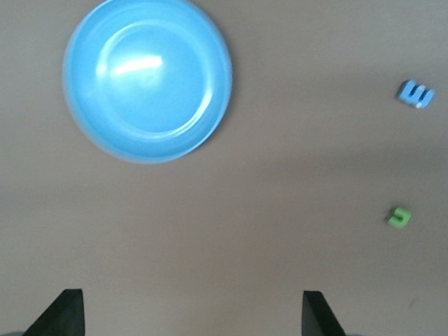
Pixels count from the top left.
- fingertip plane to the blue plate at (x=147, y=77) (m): 0.311
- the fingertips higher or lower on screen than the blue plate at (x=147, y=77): lower
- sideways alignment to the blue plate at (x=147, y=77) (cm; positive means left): 7.6
